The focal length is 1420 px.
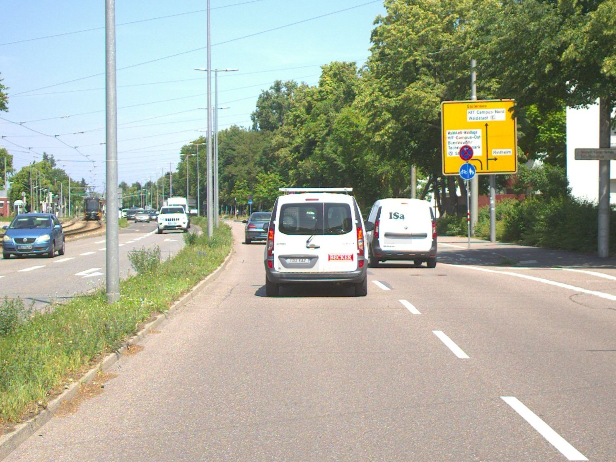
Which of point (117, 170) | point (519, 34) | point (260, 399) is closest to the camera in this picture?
point (260, 399)

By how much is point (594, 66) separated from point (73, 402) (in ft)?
96.3

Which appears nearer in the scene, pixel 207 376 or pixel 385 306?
pixel 207 376

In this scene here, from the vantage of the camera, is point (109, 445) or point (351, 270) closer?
point (109, 445)

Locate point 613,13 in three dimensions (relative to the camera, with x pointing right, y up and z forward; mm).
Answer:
(7681, 5428, 35607)

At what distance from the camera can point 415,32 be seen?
230ft

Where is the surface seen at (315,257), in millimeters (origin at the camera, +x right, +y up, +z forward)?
(113, -431, 23296)

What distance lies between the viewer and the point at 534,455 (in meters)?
8.95

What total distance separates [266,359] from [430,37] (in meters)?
58.0

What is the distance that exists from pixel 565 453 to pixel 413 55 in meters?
62.9

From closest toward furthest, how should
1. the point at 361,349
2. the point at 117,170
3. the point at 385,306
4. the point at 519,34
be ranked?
1. the point at 361,349
2. the point at 117,170
3. the point at 385,306
4. the point at 519,34

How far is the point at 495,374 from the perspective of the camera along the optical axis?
43.2 ft

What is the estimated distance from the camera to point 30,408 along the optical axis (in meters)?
9.39

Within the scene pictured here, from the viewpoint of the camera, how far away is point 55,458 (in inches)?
338

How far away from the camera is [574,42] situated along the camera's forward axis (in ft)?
122

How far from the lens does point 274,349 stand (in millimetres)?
15005

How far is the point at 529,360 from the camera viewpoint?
1434cm

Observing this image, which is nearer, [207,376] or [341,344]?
[207,376]

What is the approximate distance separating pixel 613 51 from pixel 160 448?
29392 mm

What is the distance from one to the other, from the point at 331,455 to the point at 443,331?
8.76 m

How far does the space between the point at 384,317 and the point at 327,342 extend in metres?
3.76

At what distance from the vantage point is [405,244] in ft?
115

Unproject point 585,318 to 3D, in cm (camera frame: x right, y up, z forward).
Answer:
(378, -119, 1936)
